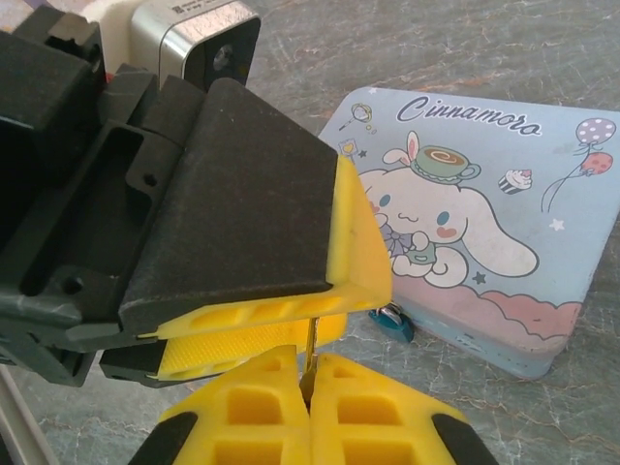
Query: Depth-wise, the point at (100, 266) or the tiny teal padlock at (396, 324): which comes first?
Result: point at (100, 266)
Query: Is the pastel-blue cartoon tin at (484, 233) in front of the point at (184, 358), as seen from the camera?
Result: no
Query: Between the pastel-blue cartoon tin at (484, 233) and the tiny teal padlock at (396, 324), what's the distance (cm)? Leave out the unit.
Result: 7.6
